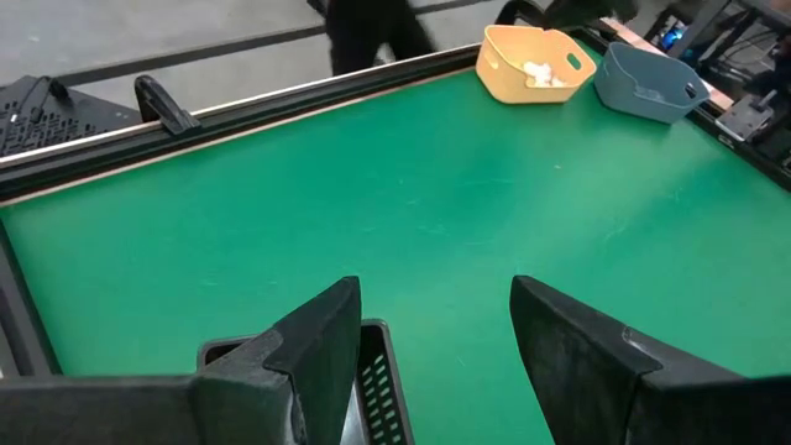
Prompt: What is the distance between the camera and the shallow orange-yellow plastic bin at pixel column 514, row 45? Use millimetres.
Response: 587 mm

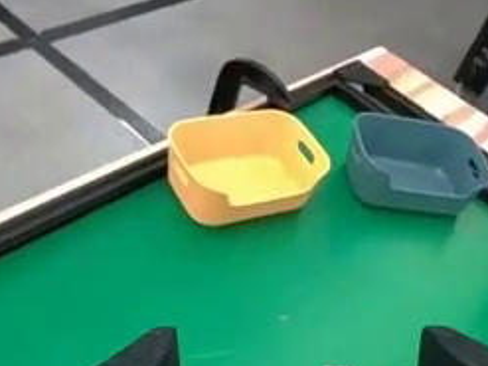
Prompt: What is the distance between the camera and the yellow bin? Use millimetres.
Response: 710 mm

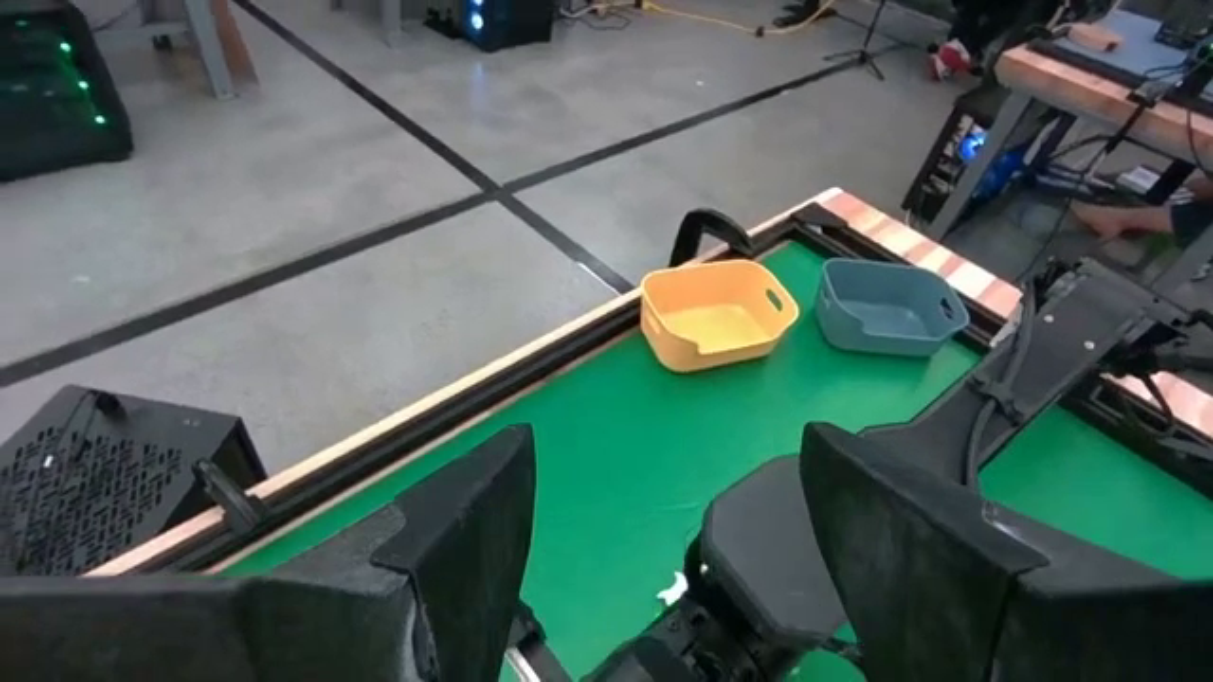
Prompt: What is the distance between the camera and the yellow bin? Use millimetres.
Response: 709 mm

